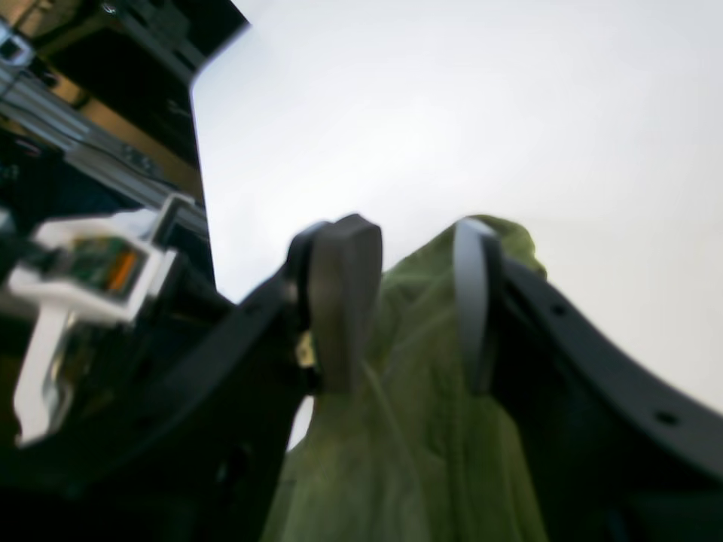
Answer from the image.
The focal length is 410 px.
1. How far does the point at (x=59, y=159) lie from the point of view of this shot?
646 mm
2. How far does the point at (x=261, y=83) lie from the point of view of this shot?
541 mm
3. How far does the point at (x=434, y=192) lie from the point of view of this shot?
322 mm
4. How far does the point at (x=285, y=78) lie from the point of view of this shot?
515 mm
